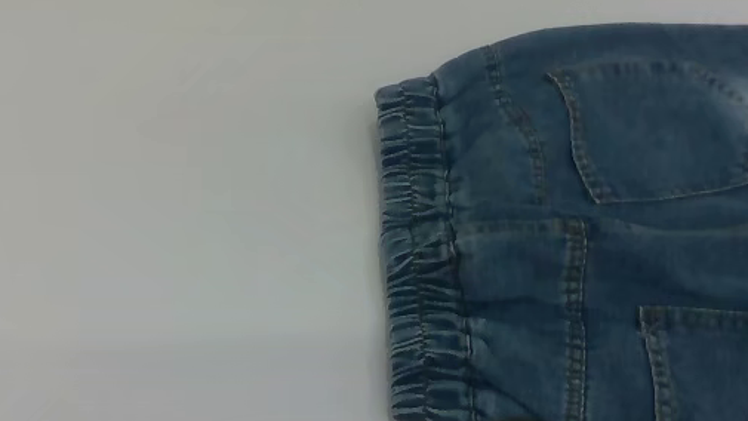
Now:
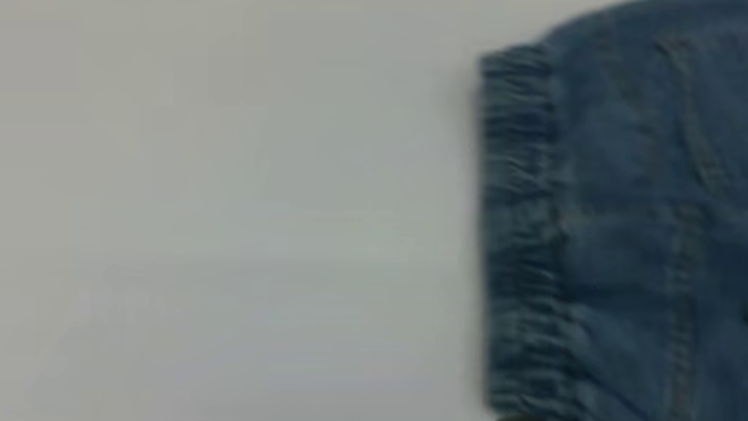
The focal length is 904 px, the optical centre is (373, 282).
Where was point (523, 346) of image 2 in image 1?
[426, 360]
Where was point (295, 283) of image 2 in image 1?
[203, 313]
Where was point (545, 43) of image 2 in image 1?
[439, 77]
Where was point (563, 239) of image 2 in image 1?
[461, 257]
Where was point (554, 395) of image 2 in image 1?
[457, 405]
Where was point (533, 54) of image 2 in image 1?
[429, 87]
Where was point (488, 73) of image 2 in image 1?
[386, 106]
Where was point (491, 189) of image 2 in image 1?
[391, 214]
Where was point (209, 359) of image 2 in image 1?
[117, 391]
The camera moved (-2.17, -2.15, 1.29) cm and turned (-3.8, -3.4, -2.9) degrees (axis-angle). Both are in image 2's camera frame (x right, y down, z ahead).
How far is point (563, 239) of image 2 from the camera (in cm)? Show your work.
In image 1: (461, 257)
Lens distortion: small
Corrected for the turn = (461, 257) rotated by (3.8, 3.4, 2.9) degrees = (519, 202)
Parallax in x = 519 − 563 = -44 px
Pixels from centre = 519 − 373 = 146 px
Depth = (focal length × move right − pixels from centre × move ahead) ÷ parallax = (904 × (-2.17) − 146 × 1.29) ÷ (-44) = (-1961.68 − 188.34) ÷ (-44) = -2150.02 ÷ (-44) = 48.9 cm
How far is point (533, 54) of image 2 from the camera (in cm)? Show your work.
In image 1: (429, 87)
Lens distortion: small
Corrected for the turn = (429, 87) rotated by (3.8, 3.4, 2.9) degrees = (496, 26)
Parallax in x = 496 − 533 = -37 px
Pixels from centre = 496 − 373 = 123 px
Depth = (focal length × move right − pixels from centre × move ahead) ÷ parallax = (904 × (-2.17) − 123 × 1.29) ÷ (-37) = (-1961.68 − 158.67) ÷ (-37) = -2120.35 ÷ (-37) = 57.3 cm
